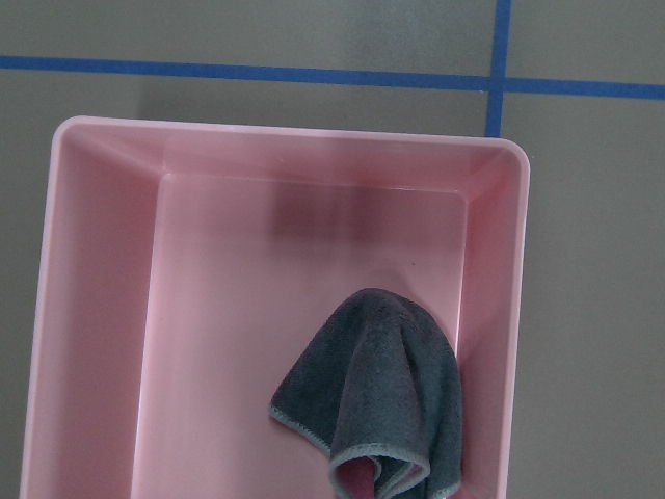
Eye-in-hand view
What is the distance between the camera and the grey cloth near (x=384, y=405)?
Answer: About 26.0 cm
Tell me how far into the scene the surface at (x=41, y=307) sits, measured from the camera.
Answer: About 25.2 cm
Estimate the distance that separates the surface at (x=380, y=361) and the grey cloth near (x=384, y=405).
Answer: About 2.6 cm
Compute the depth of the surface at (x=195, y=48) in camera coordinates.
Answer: About 35.9 cm
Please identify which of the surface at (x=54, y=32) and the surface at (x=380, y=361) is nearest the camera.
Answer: The surface at (x=380, y=361)
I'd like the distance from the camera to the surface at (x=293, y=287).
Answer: About 34.2 cm
